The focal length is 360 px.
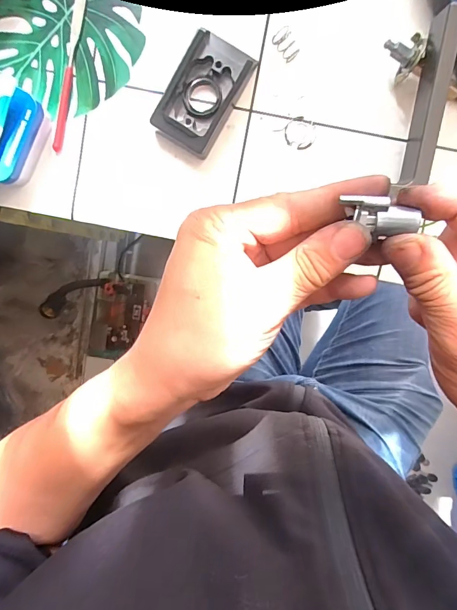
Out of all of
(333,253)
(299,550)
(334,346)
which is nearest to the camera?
(333,253)

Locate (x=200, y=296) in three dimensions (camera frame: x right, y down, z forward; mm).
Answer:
(-12, -4, 151)

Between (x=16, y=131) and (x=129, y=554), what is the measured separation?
0.883ft

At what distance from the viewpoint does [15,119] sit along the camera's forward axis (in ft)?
0.782

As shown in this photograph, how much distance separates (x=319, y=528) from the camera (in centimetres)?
20.7

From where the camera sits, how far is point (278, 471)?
243mm

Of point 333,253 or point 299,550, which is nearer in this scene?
point 333,253

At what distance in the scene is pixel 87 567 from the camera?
18.2 centimetres

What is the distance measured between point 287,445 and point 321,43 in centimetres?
28.2

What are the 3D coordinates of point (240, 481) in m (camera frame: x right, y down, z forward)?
(0.008, 0.127, 0.257)

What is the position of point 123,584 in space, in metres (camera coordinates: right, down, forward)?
(-0.050, 0.134, 0.172)

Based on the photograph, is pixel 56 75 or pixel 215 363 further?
pixel 56 75

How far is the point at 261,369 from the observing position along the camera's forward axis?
1.424 ft

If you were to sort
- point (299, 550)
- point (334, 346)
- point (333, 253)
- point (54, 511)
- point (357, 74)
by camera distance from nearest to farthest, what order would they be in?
1. point (333, 253)
2. point (299, 550)
3. point (54, 511)
4. point (357, 74)
5. point (334, 346)

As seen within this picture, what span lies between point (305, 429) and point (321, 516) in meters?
0.058

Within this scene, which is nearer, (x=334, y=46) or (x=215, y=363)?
(x=215, y=363)

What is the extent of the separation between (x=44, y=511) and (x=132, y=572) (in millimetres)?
85

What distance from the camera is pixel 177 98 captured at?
0.843 feet

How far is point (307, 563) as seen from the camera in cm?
18.2

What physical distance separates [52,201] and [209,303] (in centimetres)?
18.8

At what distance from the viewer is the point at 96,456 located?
0.202 metres

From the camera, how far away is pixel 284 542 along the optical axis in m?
0.194

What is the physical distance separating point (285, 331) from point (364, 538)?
0.303 meters
